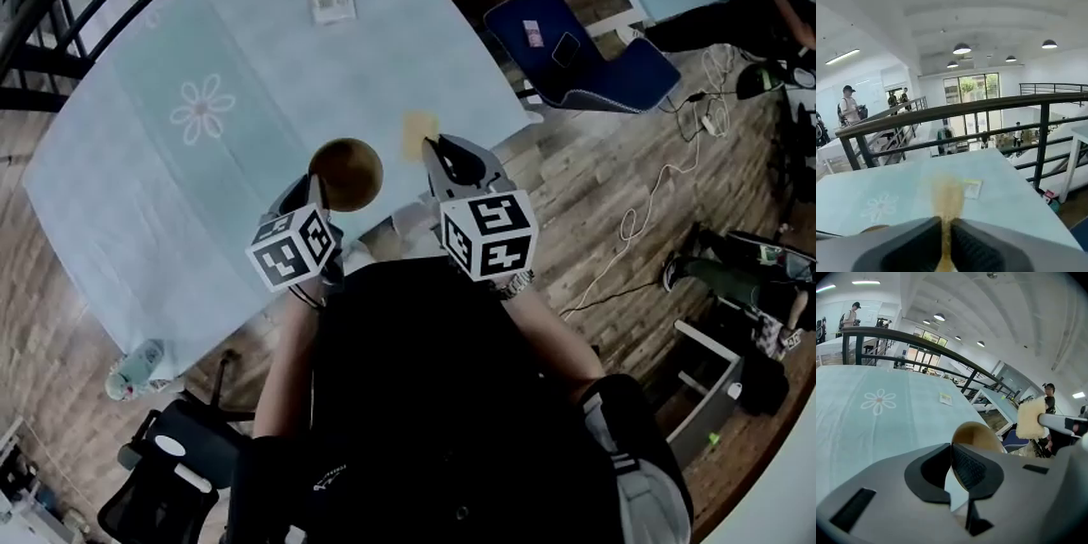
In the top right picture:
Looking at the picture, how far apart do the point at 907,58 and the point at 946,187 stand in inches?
165.75

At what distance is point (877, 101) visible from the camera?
4681mm

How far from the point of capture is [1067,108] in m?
4.246

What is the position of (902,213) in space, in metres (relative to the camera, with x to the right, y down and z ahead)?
(-0.172, 0.267, 0.434)

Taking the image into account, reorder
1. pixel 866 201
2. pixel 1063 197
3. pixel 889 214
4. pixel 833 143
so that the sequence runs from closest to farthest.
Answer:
pixel 889 214 → pixel 866 201 → pixel 1063 197 → pixel 833 143

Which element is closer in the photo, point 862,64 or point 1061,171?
point 1061,171

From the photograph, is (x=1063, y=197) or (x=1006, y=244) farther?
(x=1063, y=197)

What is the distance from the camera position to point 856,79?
429.6 centimetres

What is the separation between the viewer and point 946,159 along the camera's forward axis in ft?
2.508

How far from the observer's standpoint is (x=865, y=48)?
385.7 centimetres

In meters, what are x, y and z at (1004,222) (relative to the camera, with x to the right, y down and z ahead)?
(0.151, 0.243, 0.349)

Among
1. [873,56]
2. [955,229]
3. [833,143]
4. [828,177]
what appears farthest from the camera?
[873,56]

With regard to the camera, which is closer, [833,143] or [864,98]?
[833,143]

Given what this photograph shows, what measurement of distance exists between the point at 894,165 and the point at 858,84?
502.3 centimetres

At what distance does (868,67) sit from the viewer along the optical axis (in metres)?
4.253

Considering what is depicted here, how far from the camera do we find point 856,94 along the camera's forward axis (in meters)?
4.423

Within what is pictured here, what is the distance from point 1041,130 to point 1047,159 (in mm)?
332

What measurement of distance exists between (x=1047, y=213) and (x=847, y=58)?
5908 mm

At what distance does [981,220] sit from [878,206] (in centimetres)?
39.1

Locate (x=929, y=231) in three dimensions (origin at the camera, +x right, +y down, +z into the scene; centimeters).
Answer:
(-1.5, 6.4, 8.4)

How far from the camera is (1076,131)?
90.5 cm

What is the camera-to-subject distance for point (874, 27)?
1504mm

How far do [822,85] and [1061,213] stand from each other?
7031 millimetres
